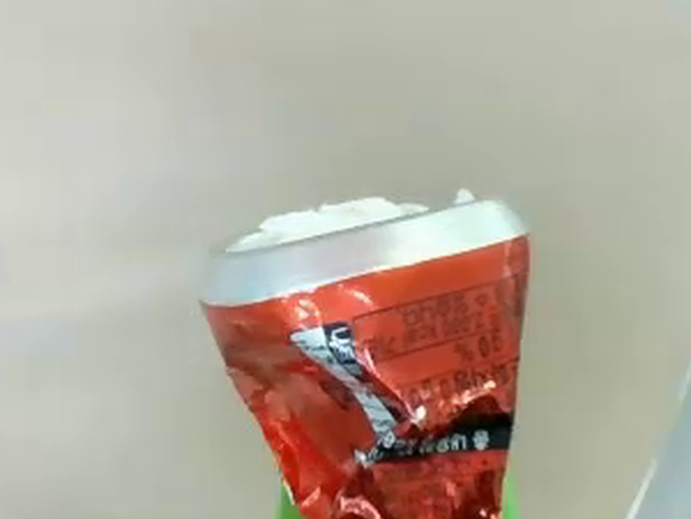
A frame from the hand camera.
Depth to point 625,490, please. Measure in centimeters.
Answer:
Roughly 30.5cm.
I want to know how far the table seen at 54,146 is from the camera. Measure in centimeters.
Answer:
Roughly 27.2cm.
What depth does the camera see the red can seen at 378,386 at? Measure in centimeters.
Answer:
Roughly 10.3cm.
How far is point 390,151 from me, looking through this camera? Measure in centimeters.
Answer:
Roughly 28.4cm.
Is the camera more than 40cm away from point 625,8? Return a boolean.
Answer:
False
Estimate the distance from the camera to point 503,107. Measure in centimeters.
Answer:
Roughly 28.7cm.
